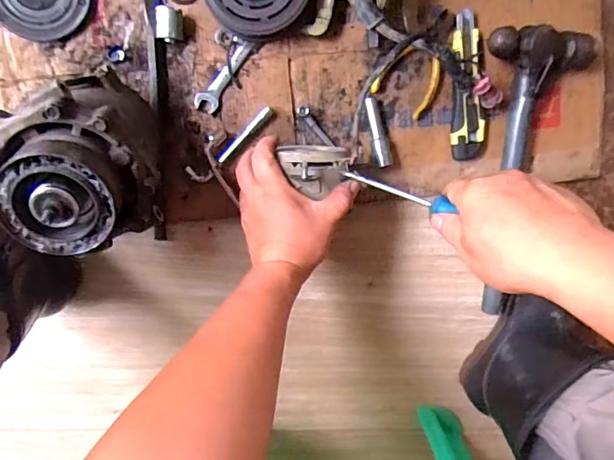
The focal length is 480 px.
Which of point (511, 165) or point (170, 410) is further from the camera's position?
point (511, 165)

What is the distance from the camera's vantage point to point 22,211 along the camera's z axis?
0.380 m

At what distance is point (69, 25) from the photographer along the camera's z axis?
0.529 m

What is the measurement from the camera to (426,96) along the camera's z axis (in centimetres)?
55.6

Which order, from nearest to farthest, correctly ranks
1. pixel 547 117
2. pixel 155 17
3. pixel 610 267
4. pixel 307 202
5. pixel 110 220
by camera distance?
pixel 610 267, pixel 110 220, pixel 307 202, pixel 155 17, pixel 547 117

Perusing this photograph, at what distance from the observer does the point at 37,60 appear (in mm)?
537

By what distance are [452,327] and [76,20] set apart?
1.876 ft

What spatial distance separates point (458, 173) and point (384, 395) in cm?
29.7

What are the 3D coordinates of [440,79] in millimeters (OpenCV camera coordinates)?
(153, -172, 552)

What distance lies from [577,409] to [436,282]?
0.207 meters

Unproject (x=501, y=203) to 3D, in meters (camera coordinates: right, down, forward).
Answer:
(0.128, -0.017, 0.316)

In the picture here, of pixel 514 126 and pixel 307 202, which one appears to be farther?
pixel 514 126

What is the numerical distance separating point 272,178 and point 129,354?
0.963ft

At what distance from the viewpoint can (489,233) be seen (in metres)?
0.310

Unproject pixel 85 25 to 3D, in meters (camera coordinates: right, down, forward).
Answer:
(-0.246, -0.227, 0.535)

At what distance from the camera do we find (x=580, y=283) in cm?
26.8

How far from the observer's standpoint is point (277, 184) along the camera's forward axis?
1.483ft

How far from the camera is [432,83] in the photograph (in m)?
0.553

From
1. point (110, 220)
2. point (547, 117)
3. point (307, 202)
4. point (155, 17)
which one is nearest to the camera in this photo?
point (110, 220)

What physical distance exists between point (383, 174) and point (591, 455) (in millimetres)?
342

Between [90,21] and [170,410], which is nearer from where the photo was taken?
[170,410]

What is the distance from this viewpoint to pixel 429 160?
57.3 cm

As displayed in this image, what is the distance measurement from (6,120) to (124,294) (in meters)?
0.252
